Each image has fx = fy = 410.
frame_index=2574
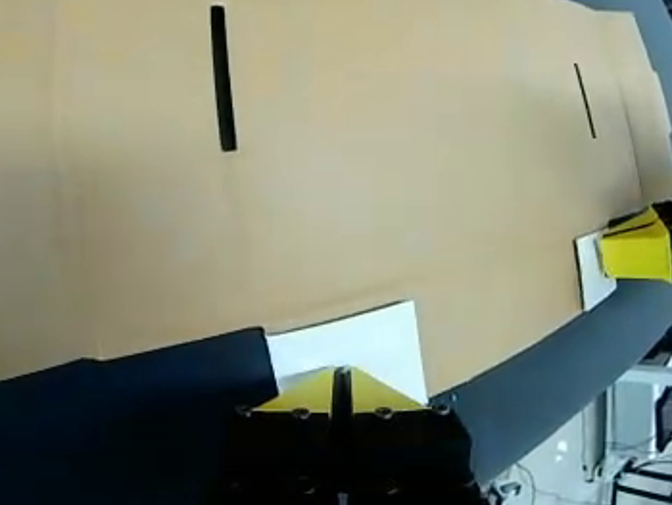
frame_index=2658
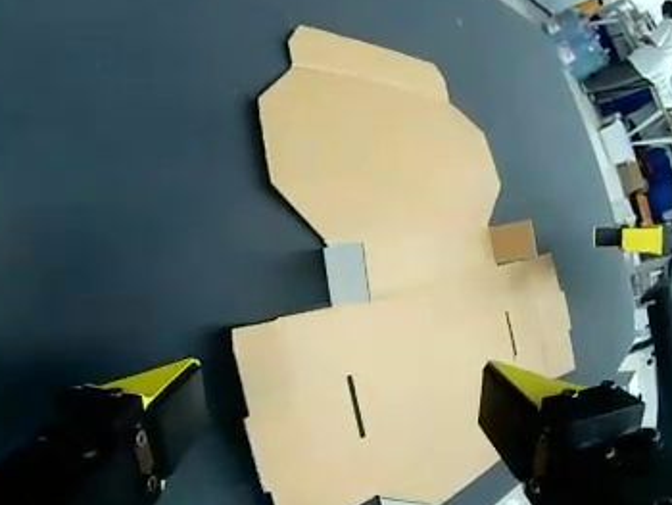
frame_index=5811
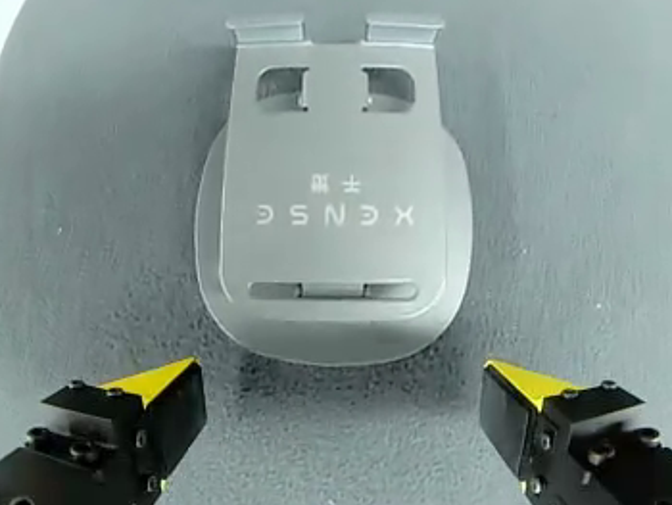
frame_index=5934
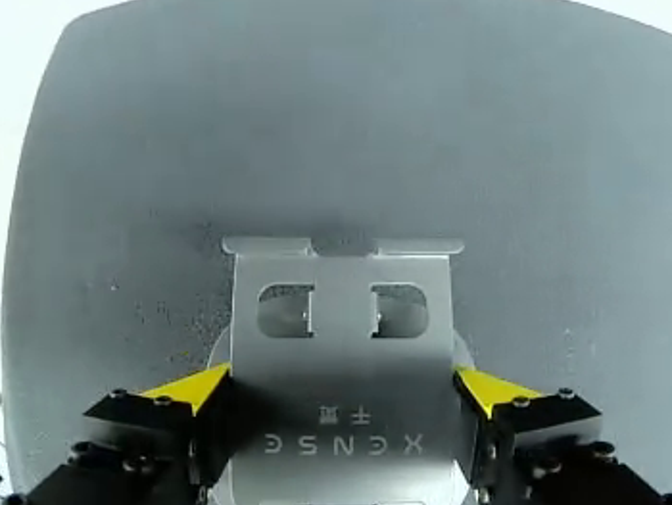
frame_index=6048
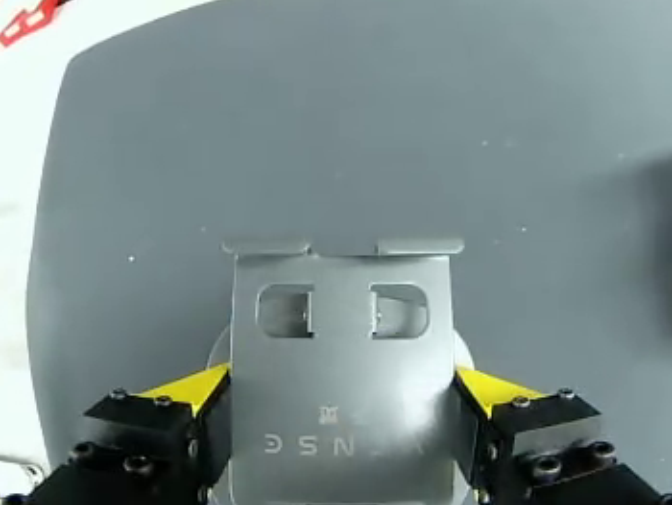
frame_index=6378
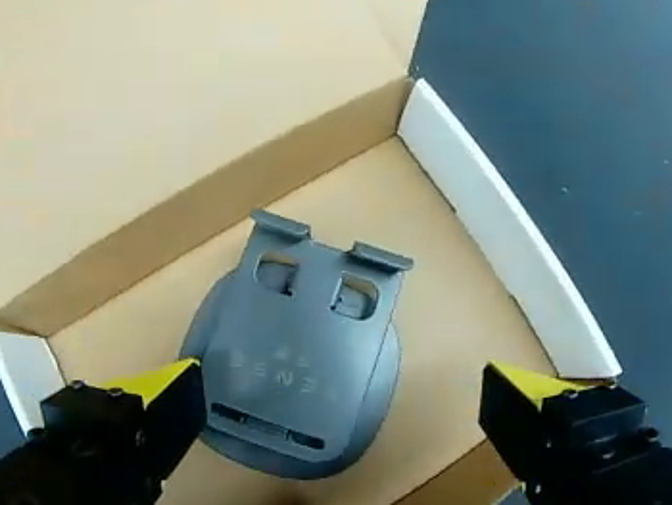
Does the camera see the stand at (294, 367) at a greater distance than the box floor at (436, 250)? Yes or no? no
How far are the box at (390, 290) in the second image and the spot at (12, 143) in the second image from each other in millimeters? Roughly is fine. 263 millimetres
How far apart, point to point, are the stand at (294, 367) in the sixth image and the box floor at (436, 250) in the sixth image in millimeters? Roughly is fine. 76 millimetres
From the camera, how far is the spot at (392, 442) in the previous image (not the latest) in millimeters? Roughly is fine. 99 millimetres
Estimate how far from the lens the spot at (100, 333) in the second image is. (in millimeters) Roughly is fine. 178 millimetres
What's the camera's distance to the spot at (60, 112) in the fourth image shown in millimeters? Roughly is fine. 158 millimetres
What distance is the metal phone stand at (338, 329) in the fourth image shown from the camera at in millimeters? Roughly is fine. 104 millimetres
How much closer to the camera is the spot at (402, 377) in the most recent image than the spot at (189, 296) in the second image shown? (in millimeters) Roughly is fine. 57 millimetres
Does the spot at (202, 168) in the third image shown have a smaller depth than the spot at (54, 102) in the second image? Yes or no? yes
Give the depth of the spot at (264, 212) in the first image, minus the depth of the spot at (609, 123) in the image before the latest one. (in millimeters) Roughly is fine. -184 millimetres
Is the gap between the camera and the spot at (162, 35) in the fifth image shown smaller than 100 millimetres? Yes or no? no
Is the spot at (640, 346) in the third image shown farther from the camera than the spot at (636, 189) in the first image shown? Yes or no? no
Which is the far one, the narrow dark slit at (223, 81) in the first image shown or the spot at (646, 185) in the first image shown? the spot at (646, 185) in the first image shown
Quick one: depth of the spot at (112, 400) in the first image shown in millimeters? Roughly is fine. 85 millimetres
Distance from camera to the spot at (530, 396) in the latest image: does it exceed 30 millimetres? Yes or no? yes
